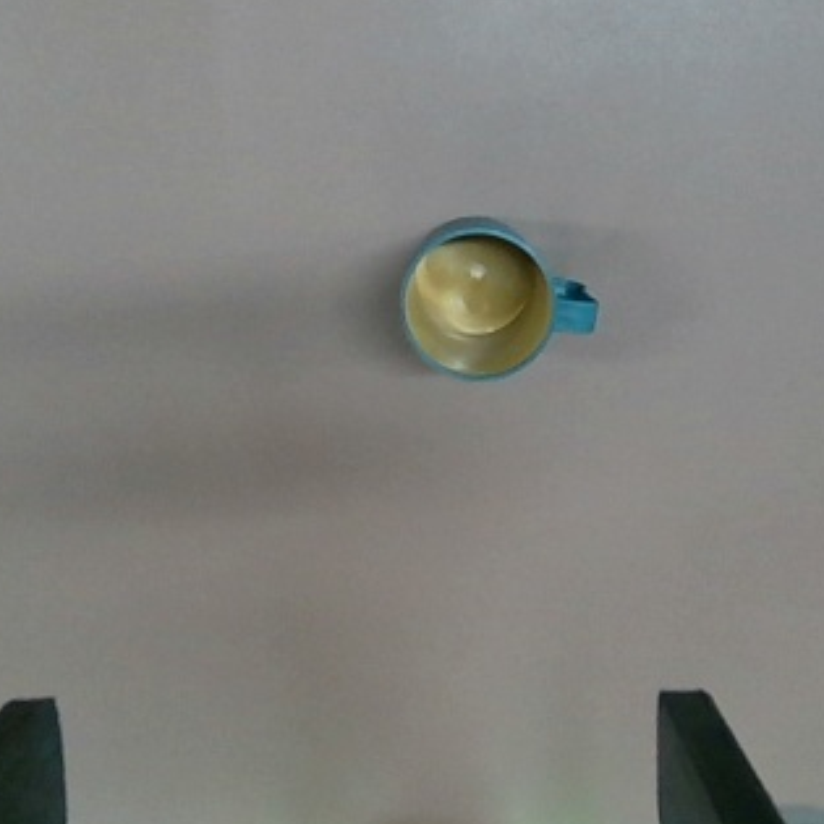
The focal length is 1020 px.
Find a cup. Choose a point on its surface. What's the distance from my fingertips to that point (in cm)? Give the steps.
Where the fingertips would meet: pixel (361, 712), depth: about 16.4 cm
Cup: pixel (482, 299), depth: about 62.6 cm
Forward = object depth - fingertip depth = 62.6 - 16.4 = 46.2 cm
Right of the fingertips: about 4.5 cm
Down from the fingertips: about -8.7 cm
Straight-line distance = sqrt(forward^2 + right^2 + down^2) = sqrt(46.2^2 + 4.5^2 + (-8.7)^2) = 47.2 cm
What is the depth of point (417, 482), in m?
0.660
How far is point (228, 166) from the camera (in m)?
0.619
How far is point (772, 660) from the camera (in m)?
0.677
